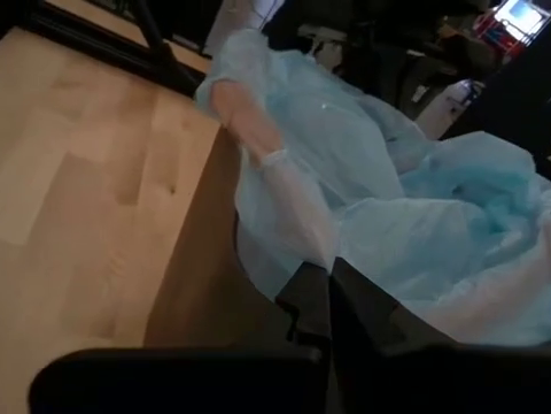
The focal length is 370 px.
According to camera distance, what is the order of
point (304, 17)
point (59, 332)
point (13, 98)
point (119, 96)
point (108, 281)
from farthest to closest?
point (119, 96), point (13, 98), point (108, 281), point (59, 332), point (304, 17)

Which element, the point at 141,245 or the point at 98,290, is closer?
the point at 98,290

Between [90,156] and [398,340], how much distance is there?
45.3cm

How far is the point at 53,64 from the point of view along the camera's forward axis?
515 mm

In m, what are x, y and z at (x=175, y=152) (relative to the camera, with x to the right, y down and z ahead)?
(-0.140, -0.076, 0.523)

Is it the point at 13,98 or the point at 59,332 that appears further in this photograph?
the point at 13,98

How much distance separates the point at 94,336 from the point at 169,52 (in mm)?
455

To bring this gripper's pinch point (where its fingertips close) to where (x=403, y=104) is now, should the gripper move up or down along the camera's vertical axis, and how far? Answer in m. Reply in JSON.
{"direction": "up", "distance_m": 0.102}

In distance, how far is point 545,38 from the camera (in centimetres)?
274.1

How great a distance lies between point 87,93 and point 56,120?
3.16 inches

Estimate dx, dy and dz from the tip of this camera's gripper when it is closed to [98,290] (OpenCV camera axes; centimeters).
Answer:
(-17.2, 5.6, 22.7)

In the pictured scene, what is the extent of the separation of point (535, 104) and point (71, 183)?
11.281 feet

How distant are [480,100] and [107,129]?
3287mm

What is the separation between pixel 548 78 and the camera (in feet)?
9.115

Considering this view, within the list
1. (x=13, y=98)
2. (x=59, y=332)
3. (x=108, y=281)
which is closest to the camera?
(x=59, y=332)

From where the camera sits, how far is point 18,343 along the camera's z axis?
0.910 ft

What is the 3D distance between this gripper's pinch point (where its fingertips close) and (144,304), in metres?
0.284

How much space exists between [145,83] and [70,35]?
0.122 meters

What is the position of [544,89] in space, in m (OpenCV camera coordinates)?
(2.089, -0.913, 2.804)

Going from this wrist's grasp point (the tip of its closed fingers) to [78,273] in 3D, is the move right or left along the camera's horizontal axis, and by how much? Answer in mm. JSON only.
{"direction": "left", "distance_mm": 190}

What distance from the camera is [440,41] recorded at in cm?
29.4

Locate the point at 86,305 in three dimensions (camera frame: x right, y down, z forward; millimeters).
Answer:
(-162, 84, 321)

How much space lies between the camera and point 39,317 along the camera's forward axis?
0.296m

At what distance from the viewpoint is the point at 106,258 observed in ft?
1.182

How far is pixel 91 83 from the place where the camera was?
53.2 cm

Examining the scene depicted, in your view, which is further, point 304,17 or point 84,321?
point 84,321

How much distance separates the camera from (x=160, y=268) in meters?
0.384
